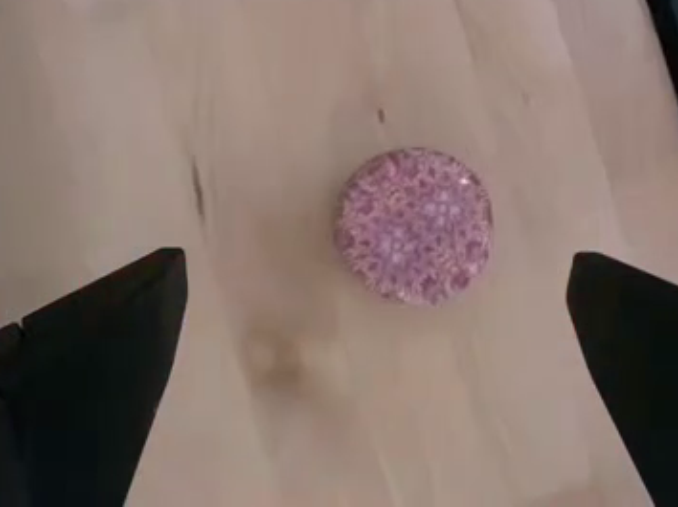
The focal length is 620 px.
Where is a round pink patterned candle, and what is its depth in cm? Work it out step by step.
Location: (412, 236)
Opposite edges: (400, 299), (430, 151)
Span in pixels = √((430 − 400)² + (299 − 151)²) = 151 px
Actual span ≈ 6.1 cm
Depth = focal length × actual span ÷ span in pixels = 620 × 6.1 ÷ 151 = 25.0 cm
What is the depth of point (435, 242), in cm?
24.8
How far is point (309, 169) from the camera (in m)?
0.286
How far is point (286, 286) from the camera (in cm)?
28.1
